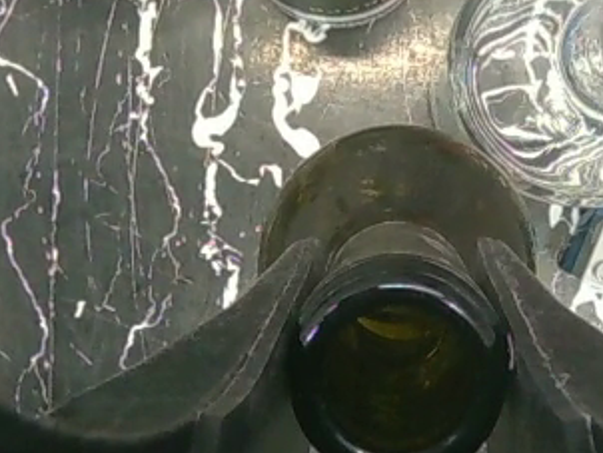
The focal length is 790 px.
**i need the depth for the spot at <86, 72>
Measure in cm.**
Its depth is about 39.5 cm.

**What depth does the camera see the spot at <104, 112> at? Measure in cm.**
Around 39.6 cm.

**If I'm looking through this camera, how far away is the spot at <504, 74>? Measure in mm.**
That's 223 mm.

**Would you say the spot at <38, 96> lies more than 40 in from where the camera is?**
No

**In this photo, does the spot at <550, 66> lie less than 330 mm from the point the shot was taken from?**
Yes

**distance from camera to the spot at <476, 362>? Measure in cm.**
Maybe 11.0 cm.

